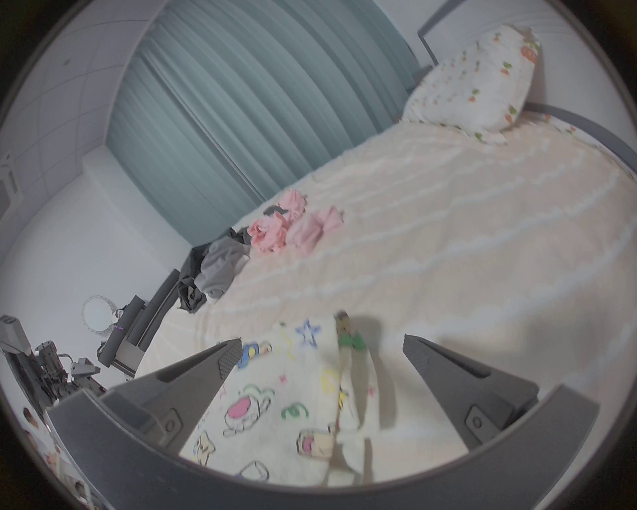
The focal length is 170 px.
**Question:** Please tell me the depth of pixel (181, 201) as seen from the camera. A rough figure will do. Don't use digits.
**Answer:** six feet

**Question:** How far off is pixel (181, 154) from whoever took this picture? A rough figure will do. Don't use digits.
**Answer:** four feet

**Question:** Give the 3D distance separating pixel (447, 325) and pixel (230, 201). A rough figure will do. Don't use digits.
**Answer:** six feet

